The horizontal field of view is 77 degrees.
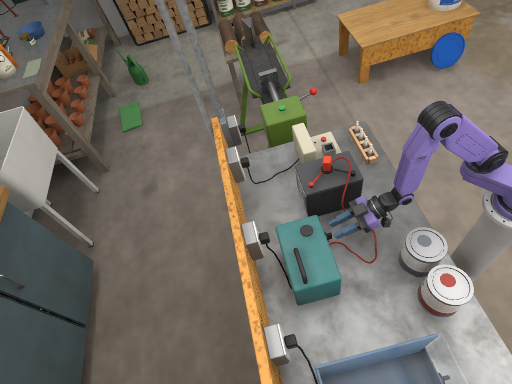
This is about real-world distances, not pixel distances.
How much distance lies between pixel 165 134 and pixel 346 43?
186.4 centimetres

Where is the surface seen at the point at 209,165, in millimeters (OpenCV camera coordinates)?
(-372, -212, 2586)

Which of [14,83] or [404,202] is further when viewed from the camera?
[14,83]

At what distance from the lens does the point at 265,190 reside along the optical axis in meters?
1.275

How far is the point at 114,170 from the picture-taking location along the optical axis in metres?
2.752

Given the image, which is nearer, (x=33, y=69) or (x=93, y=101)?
(x=33, y=69)

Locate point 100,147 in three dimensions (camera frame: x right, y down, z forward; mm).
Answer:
(-1423, -407, 2960)

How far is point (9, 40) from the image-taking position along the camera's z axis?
2.476 metres

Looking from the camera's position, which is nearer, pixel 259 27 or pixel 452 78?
pixel 259 27

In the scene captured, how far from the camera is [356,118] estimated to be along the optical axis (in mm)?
2590

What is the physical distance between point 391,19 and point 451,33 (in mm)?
474

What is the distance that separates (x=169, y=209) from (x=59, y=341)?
3.443ft

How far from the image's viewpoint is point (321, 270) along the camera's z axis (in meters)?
0.907

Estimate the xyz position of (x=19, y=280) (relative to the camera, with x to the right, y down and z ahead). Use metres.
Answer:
(-1.098, 0.411, 1.502)

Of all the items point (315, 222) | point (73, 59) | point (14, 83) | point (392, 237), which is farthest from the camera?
point (73, 59)

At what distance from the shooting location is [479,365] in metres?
0.833

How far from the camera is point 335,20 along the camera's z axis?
3.467m

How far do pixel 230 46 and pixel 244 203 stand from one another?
1.647m

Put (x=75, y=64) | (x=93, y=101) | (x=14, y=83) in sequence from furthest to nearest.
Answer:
(x=75, y=64) → (x=93, y=101) → (x=14, y=83)

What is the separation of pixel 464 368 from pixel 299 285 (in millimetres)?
466

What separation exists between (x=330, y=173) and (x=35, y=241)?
154.2cm

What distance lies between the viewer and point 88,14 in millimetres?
3877

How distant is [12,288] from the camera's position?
1.452 metres
